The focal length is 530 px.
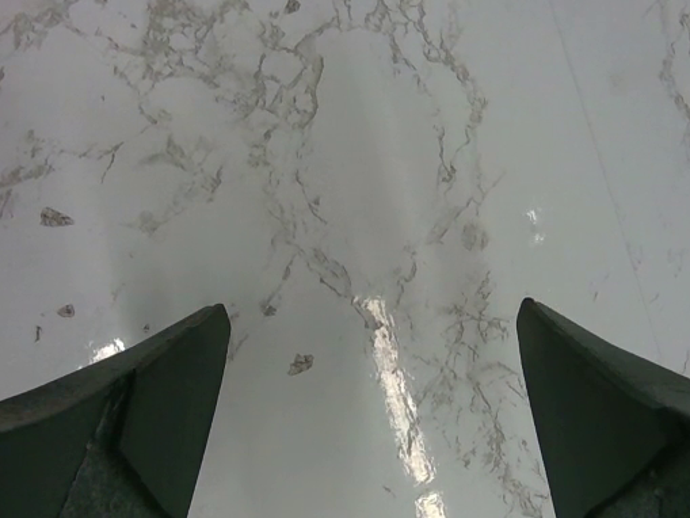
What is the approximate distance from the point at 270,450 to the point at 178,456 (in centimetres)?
9.4

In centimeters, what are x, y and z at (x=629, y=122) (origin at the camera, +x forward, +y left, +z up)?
(25.9, -14.5, 6.9)

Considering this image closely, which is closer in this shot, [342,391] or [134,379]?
[134,379]

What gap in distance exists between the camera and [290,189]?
0.710ft

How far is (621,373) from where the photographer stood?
9.1 cm

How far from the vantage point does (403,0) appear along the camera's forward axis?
23.7 cm

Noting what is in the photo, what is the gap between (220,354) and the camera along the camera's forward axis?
0.474 ft

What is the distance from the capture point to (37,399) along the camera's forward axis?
0.285ft

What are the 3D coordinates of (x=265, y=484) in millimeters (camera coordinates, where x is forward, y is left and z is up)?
(202, 30, -85)

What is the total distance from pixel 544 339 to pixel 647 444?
4.9cm

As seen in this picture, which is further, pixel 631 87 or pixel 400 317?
pixel 631 87

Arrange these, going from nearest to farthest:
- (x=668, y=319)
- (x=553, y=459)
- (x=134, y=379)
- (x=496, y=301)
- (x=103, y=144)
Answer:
(x=134, y=379)
(x=553, y=459)
(x=103, y=144)
(x=496, y=301)
(x=668, y=319)

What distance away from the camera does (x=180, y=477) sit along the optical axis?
0.117 metres

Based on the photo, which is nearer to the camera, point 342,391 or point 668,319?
point 342,391

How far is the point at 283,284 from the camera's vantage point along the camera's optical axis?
0.212 meters

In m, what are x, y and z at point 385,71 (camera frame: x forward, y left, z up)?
(0.231, -0.018, 0.083)

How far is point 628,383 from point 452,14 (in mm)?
206

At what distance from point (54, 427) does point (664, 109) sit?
0.983 ft

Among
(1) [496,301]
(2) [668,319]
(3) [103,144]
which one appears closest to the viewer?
(3) [103,144]

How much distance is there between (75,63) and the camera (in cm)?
20.3

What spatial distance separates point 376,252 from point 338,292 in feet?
0.075

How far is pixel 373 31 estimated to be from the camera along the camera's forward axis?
23.2 centimetres

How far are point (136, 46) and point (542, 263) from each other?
194 mm
